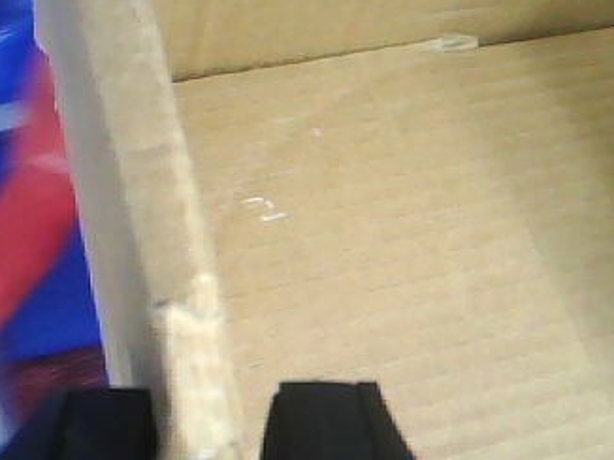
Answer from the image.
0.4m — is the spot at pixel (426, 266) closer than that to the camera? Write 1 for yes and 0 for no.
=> 1
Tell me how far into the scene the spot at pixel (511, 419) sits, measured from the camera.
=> About 0.31m
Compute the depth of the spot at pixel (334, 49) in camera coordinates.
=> About 0.36m
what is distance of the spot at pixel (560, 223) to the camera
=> About 0.35m
